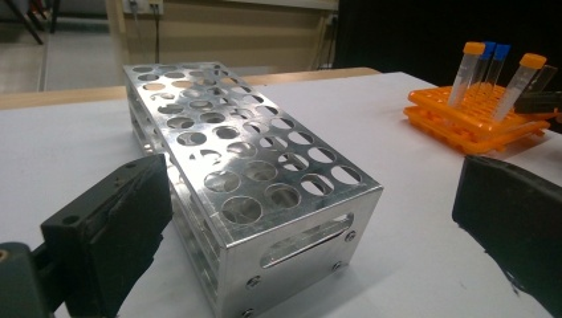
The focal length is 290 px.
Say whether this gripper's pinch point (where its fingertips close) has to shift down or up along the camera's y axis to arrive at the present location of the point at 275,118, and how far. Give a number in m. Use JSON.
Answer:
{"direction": "up", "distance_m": 0.040}

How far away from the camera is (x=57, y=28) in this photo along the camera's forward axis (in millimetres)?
3159

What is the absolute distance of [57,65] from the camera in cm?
225.8

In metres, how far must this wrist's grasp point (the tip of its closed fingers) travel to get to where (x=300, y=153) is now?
0.078

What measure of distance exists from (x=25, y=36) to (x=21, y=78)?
123.4 cm

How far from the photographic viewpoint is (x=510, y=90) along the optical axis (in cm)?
34.0

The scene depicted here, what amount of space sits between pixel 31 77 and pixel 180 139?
8.385 ft

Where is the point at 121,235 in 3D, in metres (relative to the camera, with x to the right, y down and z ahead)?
(-0.036, 0.017, 0.065)

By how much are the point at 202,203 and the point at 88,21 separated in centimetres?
458.4

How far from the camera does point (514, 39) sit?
0.980 metres

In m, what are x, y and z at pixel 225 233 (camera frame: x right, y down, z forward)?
(-0.024, 0.033, 0.128)

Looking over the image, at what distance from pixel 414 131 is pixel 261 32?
1499mm

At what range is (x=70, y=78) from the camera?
2.080m

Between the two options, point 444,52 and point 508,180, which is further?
point 444,52

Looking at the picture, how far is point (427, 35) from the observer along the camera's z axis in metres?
1.250

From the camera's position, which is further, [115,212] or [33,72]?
[33,72]

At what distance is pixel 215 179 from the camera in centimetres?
15.7

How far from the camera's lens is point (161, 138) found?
0.634 ft

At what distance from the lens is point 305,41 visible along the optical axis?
6.151ft

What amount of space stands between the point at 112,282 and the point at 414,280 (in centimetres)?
20.5

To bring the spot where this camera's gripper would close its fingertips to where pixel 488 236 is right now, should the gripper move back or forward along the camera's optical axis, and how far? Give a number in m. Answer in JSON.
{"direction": "back", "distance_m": 0.033}

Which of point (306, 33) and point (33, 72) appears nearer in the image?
point (306, 33)

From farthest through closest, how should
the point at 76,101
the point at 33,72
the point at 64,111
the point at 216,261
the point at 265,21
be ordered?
1. the point at 33,72
2. the point at 265,21
3. the point at 76,101
4. the point at 64,111
5. the point at 216,261

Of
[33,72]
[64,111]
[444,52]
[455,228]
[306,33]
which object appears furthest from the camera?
[33,72]

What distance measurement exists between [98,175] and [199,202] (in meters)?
0.164

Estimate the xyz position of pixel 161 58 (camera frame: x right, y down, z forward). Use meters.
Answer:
(-0.622, -0.521, 1.490)

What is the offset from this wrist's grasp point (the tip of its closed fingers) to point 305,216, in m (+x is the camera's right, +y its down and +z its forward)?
(0.003, 0.021, 0.031)
